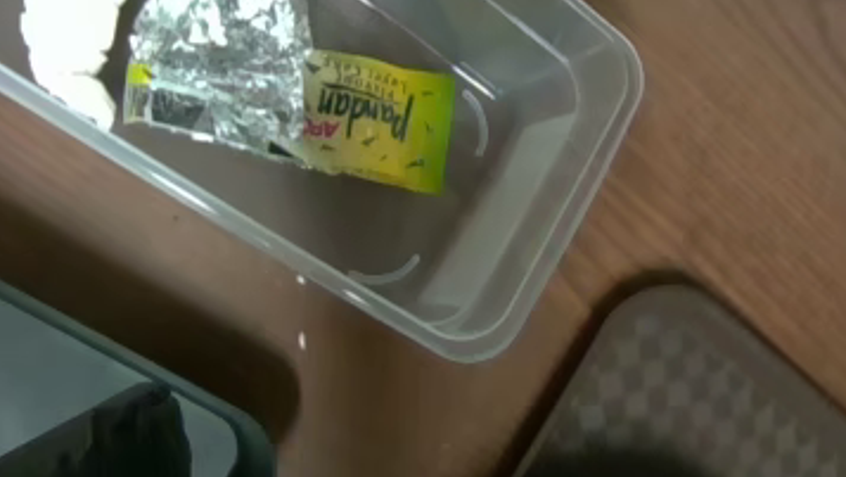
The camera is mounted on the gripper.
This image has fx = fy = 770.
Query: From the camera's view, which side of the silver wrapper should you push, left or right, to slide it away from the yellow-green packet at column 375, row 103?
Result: Right.
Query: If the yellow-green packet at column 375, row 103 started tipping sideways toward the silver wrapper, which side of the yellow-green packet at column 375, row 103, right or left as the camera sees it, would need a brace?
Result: Left.
